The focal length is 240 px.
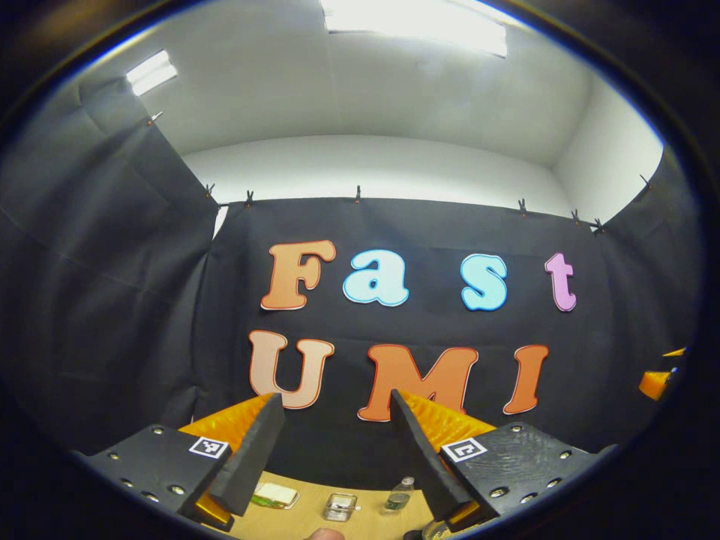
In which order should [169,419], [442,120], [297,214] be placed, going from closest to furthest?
[169,419] → [297,214] → [442,120]

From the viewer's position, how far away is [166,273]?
66.4cm

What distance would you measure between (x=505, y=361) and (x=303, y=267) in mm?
795

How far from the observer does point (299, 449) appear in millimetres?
588

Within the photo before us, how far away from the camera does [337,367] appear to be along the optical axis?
2.264ft

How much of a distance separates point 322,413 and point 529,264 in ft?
3.005

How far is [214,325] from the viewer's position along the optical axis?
2.545ft

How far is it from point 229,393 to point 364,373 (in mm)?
514

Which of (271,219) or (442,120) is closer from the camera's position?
(271,219)

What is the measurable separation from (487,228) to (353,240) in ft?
1.706

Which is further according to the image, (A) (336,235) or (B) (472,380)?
(A) (336,235)

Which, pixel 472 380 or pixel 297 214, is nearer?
pixel 472 380

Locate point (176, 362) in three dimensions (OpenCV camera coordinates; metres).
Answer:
(-0.646, 0.378, 0.610)

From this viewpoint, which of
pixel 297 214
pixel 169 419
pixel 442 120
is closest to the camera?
pixel 169 419

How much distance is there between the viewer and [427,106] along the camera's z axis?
1.524 meters

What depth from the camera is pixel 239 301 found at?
0.841 meters

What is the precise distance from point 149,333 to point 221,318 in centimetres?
30.4

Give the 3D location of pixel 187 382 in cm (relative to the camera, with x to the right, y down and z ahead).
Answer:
(-62.4, 47.1, 61.9)

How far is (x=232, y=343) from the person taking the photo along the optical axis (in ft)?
2.525

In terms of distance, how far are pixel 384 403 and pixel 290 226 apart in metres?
0.840

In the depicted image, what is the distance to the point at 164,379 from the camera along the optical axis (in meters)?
0.550

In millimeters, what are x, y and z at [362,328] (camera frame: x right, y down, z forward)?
(10, 205, 727)

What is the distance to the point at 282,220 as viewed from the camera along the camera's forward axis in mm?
988
